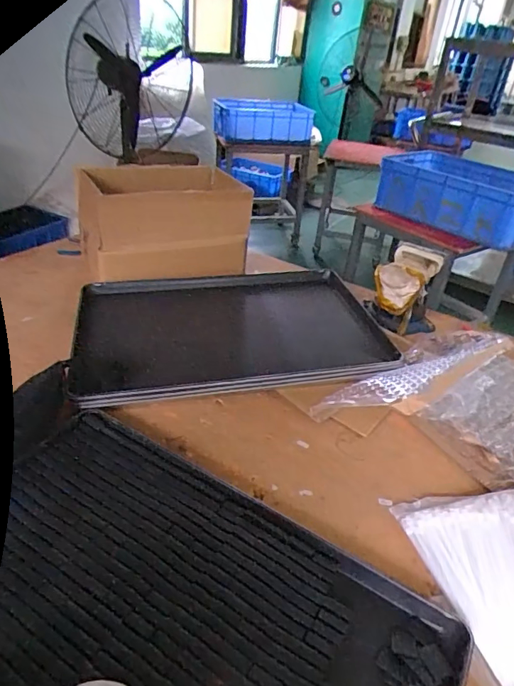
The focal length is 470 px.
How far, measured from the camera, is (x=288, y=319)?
40.71 inches

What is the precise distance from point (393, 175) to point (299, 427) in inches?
60.32

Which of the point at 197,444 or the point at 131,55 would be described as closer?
the point at 197,444

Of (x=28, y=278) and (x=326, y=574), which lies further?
(x=28, y=278)

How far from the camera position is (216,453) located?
2.355 feet

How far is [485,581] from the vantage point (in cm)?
56.7

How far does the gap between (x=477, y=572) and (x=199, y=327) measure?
676 mm

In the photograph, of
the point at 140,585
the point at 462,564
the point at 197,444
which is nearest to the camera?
the point at 140,585

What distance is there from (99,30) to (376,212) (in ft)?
4.389

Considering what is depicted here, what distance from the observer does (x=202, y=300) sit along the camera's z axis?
1074mm

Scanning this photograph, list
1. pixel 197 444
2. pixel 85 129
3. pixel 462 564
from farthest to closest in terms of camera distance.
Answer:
pixel 85 129, pixel 197 444, pixel 462 564

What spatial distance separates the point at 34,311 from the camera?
3.289 feet

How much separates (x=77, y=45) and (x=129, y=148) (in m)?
0.584

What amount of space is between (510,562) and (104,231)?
962 millimetres

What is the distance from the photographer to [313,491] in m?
0.681

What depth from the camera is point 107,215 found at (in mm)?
1033

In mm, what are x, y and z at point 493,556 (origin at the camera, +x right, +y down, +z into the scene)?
(297, 267, 588)

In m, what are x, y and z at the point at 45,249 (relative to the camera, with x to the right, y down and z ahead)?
(-0.562, -0.247, 1.242)

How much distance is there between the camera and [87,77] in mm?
2042

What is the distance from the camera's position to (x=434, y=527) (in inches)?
24.58

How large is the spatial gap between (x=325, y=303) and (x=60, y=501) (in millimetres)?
675

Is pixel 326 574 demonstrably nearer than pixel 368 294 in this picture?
Yes

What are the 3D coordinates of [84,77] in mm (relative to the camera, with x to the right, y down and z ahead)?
(-748, -1147, 2028)
